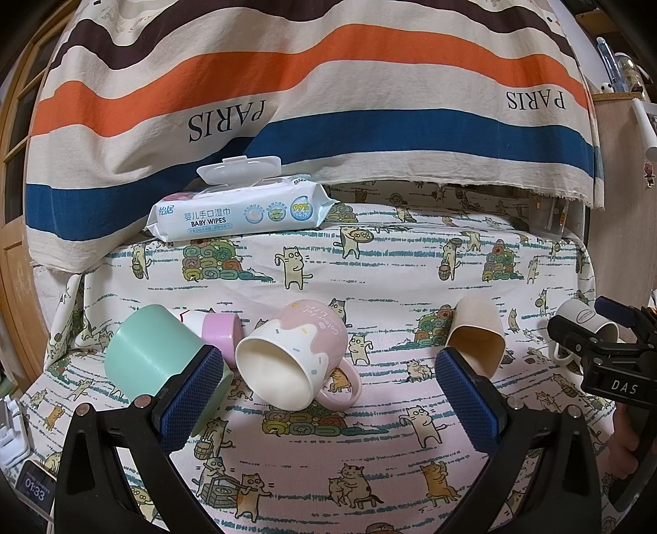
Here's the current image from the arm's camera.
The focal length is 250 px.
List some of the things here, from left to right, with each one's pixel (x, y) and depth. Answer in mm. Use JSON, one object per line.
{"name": "mint green cup", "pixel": [151, 346], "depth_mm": 149}
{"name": "pink and white cup", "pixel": [223, 331], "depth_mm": 246}
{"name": "baby wipes pack", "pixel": [246, 196], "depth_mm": 245}
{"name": "pink and white cup", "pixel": [287, 361], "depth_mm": 245}
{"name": "beige cup", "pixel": [475, 318], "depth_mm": 242}

